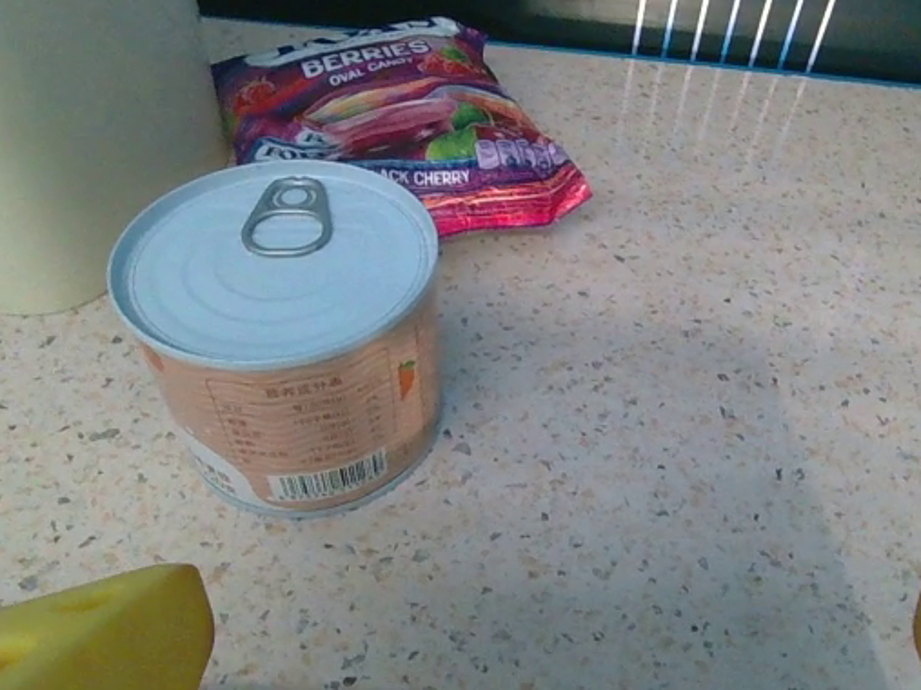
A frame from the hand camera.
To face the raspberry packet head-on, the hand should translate 6 cm to the left and 3 cm up.
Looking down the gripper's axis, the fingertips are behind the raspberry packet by 22 cm.
